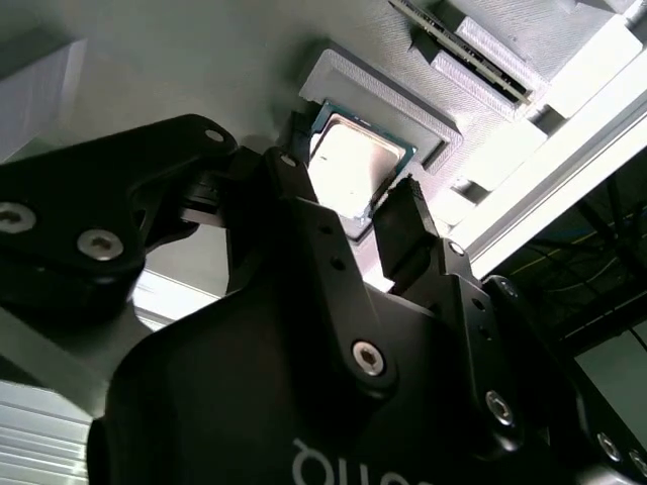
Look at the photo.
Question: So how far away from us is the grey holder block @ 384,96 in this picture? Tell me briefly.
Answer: The depth is 13 cm.

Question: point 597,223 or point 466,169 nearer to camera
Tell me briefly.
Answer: Should be point 466,169.

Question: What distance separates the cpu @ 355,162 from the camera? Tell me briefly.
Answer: The camera is 15 cm from the cpu @ 355,162.

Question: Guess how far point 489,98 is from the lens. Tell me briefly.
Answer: Estimated at 12 cm.

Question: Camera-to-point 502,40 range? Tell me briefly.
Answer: Its depth is about 13 cm.

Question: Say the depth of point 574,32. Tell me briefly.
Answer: The camera is 13 cm from point 574,32.

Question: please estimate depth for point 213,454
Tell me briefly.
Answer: The camera is 5 cm from point 213,454.

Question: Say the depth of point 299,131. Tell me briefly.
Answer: Roughly 14 cm.

